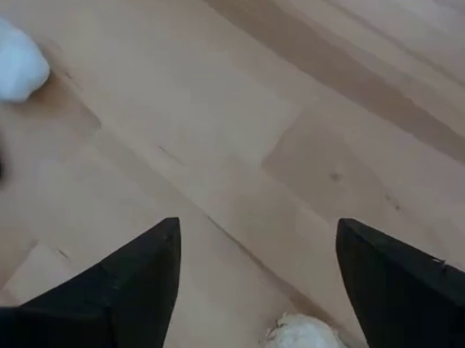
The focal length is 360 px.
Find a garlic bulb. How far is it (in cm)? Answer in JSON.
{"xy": [304, 344], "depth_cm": 19.3}
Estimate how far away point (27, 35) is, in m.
0.249
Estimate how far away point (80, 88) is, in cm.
26.0
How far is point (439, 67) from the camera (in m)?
0.225
